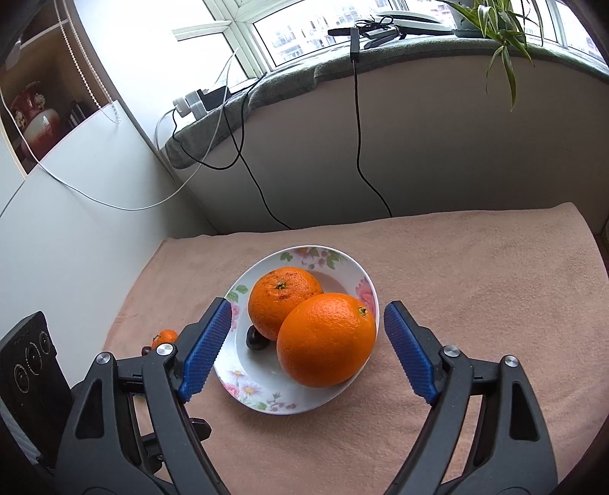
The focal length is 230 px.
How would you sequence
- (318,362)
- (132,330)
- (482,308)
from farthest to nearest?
(132,330) → (482,308) → (318,362)

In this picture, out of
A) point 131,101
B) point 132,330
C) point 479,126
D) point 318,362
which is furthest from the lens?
point 131,101

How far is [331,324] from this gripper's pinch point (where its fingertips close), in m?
0.020

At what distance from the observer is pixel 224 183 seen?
51.2 centimetres

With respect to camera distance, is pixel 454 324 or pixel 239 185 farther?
pixel 239 185

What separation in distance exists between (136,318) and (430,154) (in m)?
0.625

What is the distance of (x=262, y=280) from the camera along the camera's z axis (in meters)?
0.218

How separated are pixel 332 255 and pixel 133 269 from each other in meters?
0.495

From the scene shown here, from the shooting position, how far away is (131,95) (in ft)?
1.300

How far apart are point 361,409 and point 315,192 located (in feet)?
1.247

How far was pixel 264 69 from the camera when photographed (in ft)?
2.989

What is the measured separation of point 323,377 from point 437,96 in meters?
0.365

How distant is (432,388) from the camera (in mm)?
57

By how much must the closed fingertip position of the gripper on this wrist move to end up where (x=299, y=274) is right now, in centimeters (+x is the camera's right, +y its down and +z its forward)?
(-0.7, -0.5, 8.4)

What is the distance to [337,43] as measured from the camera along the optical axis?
0.803 meters

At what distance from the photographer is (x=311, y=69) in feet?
0.934

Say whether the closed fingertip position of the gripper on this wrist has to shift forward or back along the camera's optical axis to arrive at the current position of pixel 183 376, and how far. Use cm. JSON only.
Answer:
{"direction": "back", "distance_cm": 6.6}

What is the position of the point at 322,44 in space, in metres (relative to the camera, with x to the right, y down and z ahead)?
(0.078, -0.929, 0.824)

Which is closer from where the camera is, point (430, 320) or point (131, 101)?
point (430, 320)

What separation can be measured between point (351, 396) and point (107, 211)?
0.579m

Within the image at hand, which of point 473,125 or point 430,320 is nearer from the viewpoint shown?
point 430,320

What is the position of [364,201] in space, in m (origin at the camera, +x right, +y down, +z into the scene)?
(0.112, -0.074, 0.433)

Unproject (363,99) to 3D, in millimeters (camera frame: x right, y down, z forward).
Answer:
(85, -208, 295)

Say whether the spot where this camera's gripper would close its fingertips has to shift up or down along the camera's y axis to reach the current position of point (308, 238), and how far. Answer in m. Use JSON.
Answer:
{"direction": "up", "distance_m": 0.040}

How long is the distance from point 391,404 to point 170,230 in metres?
0.619

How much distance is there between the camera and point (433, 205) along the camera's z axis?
388 millimetres

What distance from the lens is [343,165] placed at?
1.276 ft
